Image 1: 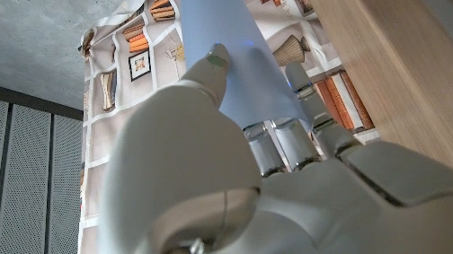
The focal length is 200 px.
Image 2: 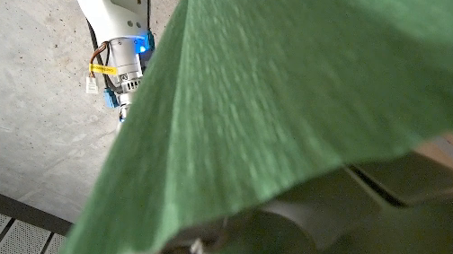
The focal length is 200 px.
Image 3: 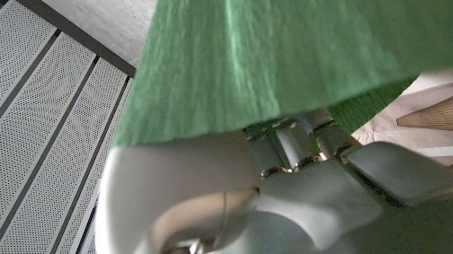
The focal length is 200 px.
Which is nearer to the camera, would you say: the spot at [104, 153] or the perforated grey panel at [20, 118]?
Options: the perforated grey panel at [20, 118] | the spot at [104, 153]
the perforated grey panel at [20, 118]

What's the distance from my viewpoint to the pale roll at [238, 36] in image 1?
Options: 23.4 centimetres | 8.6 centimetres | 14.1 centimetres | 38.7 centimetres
14.1 centimetres

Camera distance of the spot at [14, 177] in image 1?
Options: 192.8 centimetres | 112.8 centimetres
112.8 centimetres

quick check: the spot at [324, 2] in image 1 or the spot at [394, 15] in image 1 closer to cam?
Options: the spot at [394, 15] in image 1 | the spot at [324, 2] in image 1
the spot at [394, 15] in image 1

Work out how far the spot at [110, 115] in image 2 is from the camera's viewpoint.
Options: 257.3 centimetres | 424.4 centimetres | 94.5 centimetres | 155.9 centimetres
94.5 centimetres

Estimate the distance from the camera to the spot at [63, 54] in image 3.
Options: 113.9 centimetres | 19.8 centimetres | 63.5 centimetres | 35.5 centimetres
113.9 centimetres

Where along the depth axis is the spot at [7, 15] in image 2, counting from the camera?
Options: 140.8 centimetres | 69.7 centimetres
69.7 centimetres

